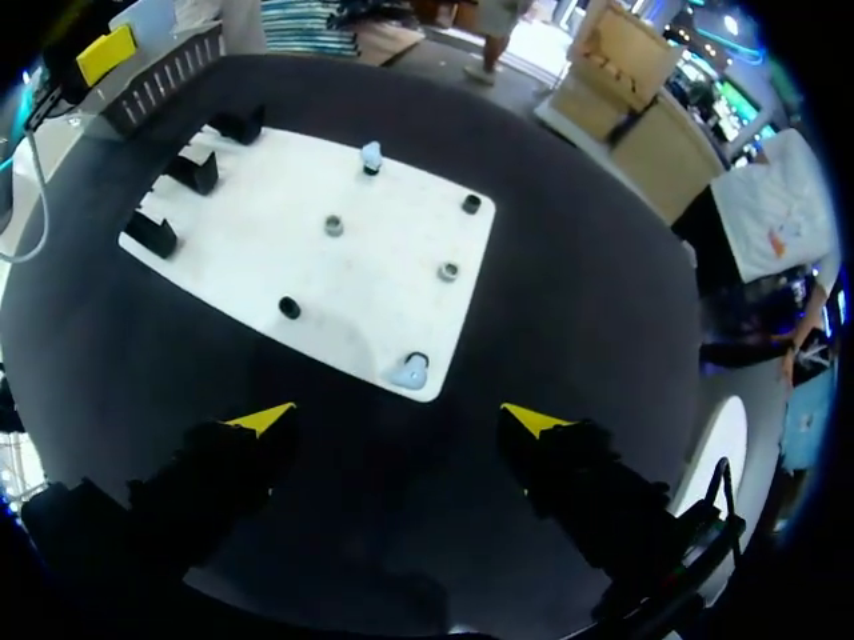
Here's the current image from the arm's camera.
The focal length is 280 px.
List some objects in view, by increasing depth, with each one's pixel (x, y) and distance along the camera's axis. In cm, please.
1. light blue plastic part: [411, 374]; 13.0 cm
2. black plastic bracket: [202, 179]; 14.9 cm
3. light blue plastic part: [371, 154]; 16.5 cm
4. black plastic bracket: [243, 130]; 16.7 cm
5. white board: [358, 274]; 17.2 cm
6. grey metal ring: [334, 227]; 17.5 cm
7. grey metal ring: [449, 272]; 17.9 cm
8. black ring: [471, 204]; 19.0 cm
9. cardboard box: [591, 111]; 101.0 cm

